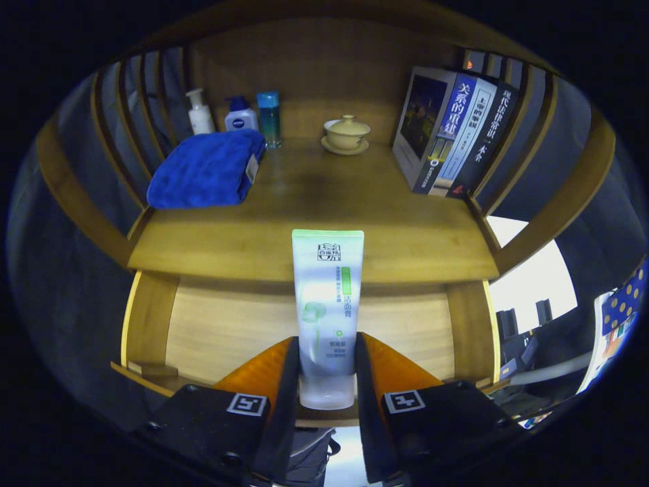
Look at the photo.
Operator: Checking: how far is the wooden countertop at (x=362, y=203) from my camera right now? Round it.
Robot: Looks like 14 in.
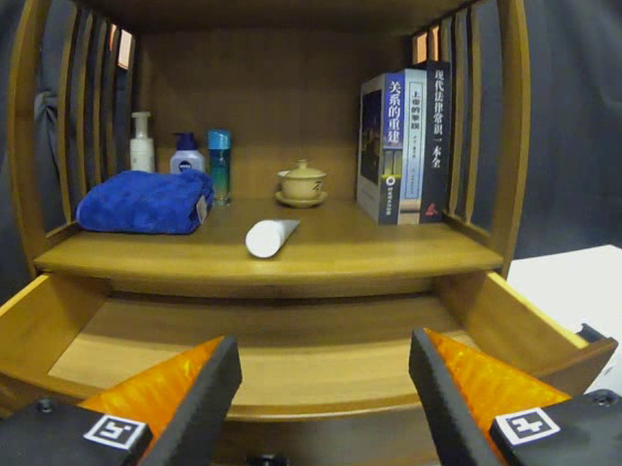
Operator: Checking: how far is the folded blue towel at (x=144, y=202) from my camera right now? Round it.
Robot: Looks like 18 in.
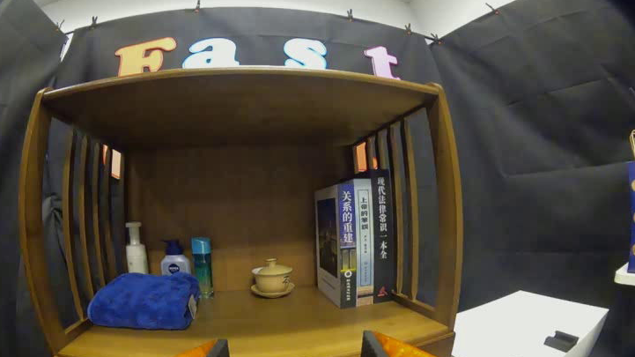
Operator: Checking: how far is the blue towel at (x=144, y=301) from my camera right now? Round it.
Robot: Looks like 15 in.
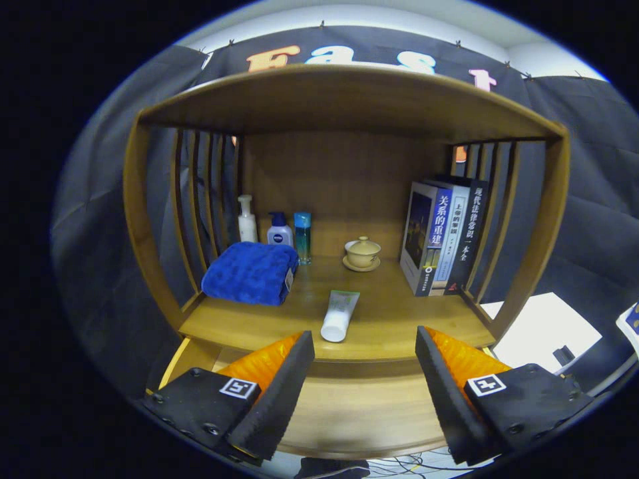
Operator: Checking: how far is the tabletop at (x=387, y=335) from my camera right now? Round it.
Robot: Looks like 13 in.
